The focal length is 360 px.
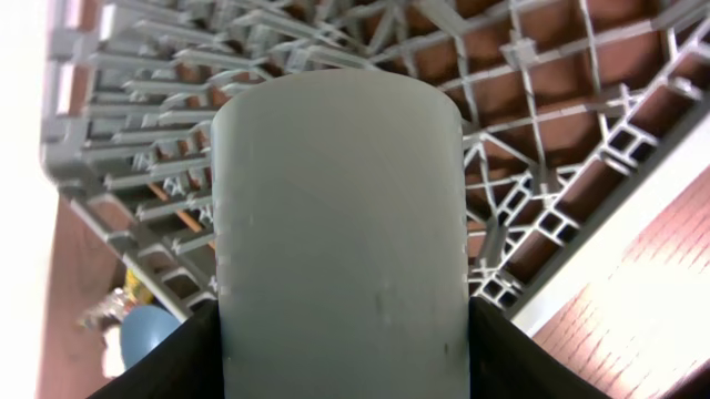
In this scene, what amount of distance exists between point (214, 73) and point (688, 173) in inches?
15.09

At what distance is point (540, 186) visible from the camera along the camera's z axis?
241mm

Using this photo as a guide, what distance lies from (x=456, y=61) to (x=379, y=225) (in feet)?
0.736

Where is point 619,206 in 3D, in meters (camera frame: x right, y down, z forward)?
(0.168, 0.006, 0.224)

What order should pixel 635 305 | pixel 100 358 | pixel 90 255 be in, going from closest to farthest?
pixel 635 305
pixel 90 255
pixel 100 358

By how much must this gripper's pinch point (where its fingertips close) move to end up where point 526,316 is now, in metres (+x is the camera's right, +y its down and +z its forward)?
(0.127, 0.051, 0.165)

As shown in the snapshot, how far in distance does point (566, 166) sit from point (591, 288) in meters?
0.091

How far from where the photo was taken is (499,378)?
0.080 meters

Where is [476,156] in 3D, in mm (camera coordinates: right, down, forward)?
(92, -30, 266)

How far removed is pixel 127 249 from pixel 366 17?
1.045 feet

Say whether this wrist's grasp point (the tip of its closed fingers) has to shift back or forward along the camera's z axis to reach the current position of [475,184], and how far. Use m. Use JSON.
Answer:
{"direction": "forward", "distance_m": 0.168}

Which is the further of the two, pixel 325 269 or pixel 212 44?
pixel 212 44

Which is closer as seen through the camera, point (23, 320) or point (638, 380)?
point (638, 380)

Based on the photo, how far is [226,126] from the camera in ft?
0.274

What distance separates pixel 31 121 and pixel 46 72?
0.207 metres

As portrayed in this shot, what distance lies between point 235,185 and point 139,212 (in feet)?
1.282

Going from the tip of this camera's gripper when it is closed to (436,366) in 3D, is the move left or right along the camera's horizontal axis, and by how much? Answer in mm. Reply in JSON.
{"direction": "right", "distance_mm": 18}

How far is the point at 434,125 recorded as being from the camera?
3.23 inches

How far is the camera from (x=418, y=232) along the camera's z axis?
76mm

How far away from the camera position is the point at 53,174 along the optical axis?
39.8 cm

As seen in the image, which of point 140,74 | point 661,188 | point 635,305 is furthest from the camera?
point 140,74

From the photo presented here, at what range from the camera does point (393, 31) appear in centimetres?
27.1

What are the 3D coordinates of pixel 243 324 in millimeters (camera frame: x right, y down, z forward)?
(-23, 27, 77)

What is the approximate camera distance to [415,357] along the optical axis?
0.073 metres

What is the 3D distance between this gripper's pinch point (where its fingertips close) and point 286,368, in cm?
2.7

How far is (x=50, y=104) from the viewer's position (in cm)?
37.0

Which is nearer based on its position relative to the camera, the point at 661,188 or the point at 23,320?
the point at 661,188
